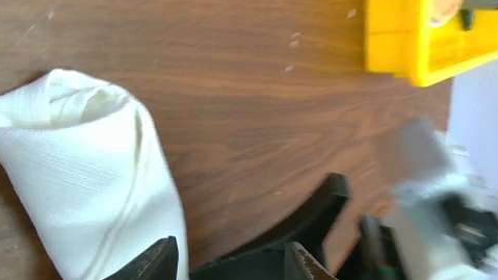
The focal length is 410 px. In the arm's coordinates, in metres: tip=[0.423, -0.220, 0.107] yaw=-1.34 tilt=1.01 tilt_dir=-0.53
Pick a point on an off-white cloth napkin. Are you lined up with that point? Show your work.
Off-white cloth napkin: pixel (75, 144)
Where the gripper would land, going straight down: (137, 217)
Gap right in the image ~ -0.028 m
Gap up in the image ~ 0.036 m
Image right, in the arm's axes = (cos(yaw), sin(yaw)) = (cos(-1.34), sin(-1.34)) = (0.229, -0.973)
Image up, in the arm's axes = (-sin(yaw), cos(yaw)) = (0.973, 0.229)
Move = gap right * image right + gap up * image up = -0.028 * (0.229, -0.973) + 0.036 * (0.973, 0.229) = (0.029, 0.035) m
Goal = tip + move = (0.423, -0.220) + (0.029, 0.035) = (0.452, -0.185) m
Distance to move = sqrt(0.029**2 + 0.035**2) = 0.045 m
Lined up (within 0.02 m)? 0.045 >= 0.02, so no
